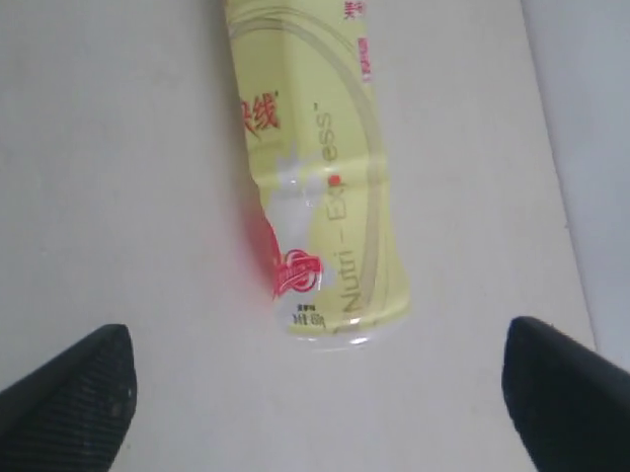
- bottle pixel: (315, 177)
